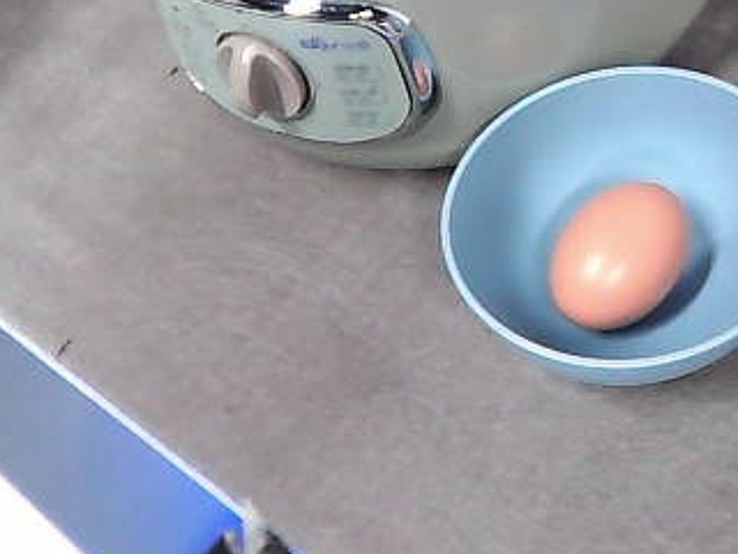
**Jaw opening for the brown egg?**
Approximately 4 cm

